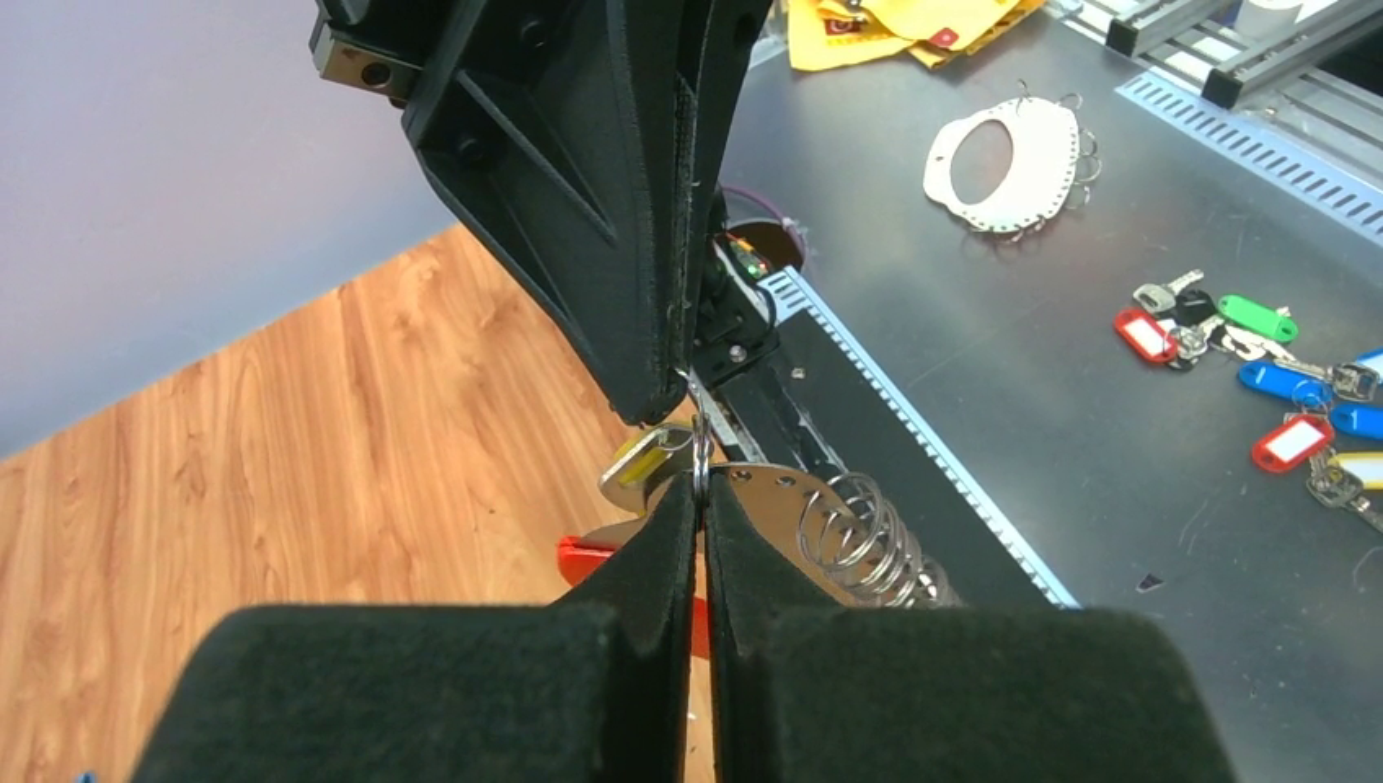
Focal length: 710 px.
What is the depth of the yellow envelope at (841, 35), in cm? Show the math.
Real span ≈ 11.5 cm
Endpoints: (788, 35), (896, 35)
Apparent span = 896 − 788 = 108 px
Depth = focal length × real span ÷ apparent span = 710 × 11.5 ÷ 108 = 75.6 cm
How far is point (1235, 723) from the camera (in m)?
0.360
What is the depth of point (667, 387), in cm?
14.2
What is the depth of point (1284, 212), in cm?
51.9
